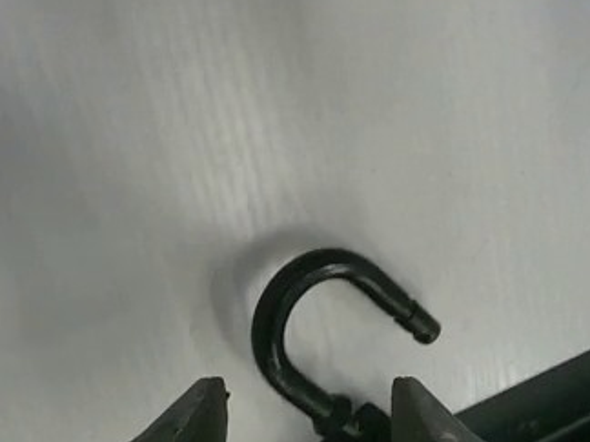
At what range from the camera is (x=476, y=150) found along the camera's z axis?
19.8 centimetres

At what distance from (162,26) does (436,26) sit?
0.069 meters

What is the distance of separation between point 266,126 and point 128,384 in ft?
0.237

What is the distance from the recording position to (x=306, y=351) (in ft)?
0.633

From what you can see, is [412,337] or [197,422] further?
[412,337]

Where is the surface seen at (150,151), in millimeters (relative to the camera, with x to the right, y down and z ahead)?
(-33, -15, 164)

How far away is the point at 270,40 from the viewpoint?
169mm

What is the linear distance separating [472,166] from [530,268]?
4.1 centimetres

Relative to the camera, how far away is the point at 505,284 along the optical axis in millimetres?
214

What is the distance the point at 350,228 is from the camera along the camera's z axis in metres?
0.189

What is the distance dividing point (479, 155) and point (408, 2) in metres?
0.046

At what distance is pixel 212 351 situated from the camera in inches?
7.16

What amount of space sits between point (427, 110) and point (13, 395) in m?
0.125

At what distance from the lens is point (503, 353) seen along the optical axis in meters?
0.221

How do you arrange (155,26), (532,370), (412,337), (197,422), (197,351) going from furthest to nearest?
(532,370)
(412,337)
(197,351)
(155,26)
(197,422)

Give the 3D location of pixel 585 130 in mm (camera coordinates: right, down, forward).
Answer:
(86, -27, 211)

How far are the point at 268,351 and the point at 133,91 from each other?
0.220ft

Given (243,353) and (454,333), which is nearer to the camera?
(243,353)

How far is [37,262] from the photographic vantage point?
0.525ft

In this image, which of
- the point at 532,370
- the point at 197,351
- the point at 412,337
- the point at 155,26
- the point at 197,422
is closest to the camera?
the point at 197,422

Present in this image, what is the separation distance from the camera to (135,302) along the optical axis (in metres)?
0.171

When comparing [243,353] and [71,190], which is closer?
[71,190]

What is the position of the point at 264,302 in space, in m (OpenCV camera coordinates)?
(-0.007, 0.020, 0.170)
